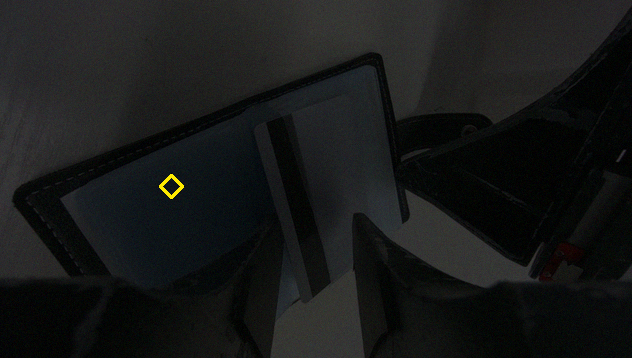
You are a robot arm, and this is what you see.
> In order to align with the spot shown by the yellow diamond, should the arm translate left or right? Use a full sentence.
To line up with the spot shown by the yellow diamond, the gripper must shift left.
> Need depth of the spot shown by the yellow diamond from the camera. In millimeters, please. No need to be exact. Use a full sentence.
Along the camera's viewing axis, the spot shown by the yellow diamond is 118 mm out.
